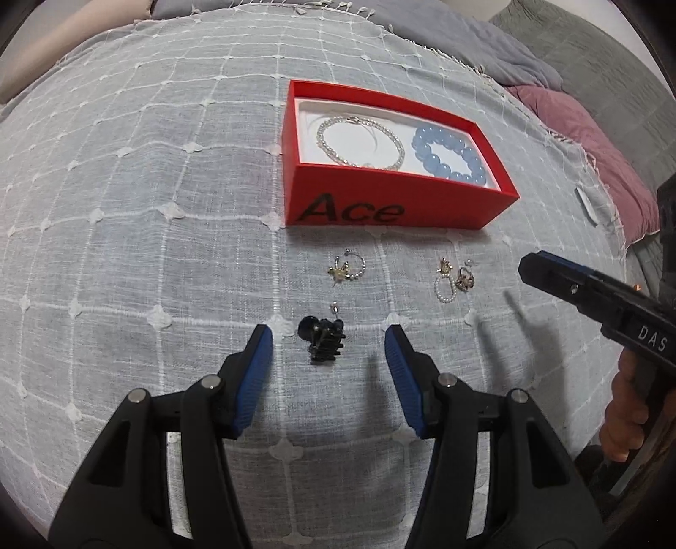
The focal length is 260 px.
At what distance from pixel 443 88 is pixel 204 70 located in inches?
15.29

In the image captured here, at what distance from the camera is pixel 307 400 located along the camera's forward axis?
0.13 m

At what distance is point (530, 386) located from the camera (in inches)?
6.16

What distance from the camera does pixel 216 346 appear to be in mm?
128

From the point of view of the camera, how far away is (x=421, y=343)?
0.15m

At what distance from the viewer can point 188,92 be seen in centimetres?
20.9

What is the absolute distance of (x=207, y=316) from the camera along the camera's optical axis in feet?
0.44

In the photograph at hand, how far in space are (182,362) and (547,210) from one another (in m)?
0.45

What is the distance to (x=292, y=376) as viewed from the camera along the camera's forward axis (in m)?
0.13

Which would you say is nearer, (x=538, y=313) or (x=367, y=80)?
(x=538, y=313)

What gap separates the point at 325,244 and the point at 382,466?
14.6 cm

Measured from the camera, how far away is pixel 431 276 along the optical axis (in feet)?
0.58

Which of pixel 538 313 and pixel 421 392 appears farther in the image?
pixel 538 313

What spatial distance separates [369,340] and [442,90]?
44.3 cm

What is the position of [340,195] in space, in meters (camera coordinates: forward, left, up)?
(0.147, -0.008, 0.041)

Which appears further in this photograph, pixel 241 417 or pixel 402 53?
pixel 402 53

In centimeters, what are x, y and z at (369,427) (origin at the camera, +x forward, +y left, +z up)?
(12.7, -2.4, -9.2)

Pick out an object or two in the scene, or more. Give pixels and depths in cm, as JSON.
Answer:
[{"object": "black hair clip", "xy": [322, 340], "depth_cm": 12.4}]
